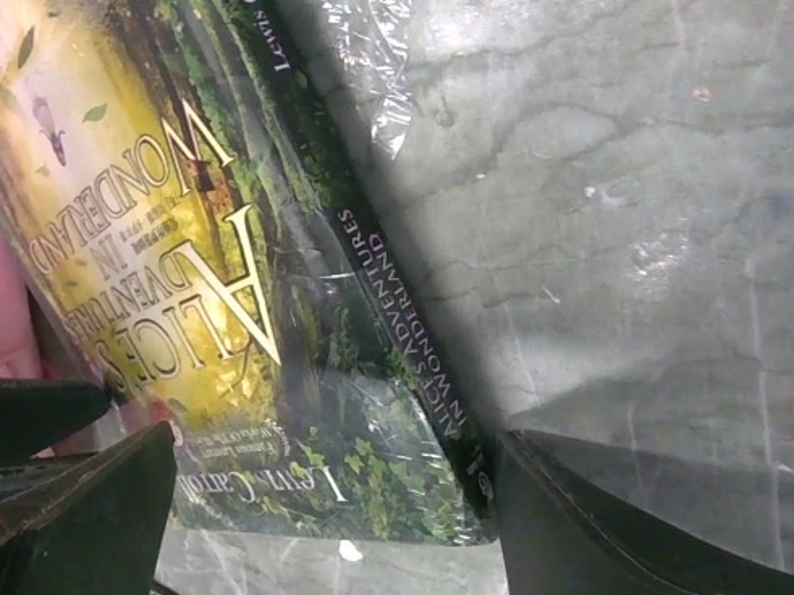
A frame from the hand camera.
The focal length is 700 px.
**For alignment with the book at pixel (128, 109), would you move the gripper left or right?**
Left

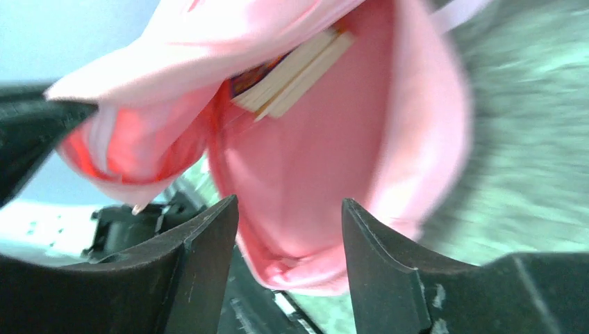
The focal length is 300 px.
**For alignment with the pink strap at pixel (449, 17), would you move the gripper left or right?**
Right

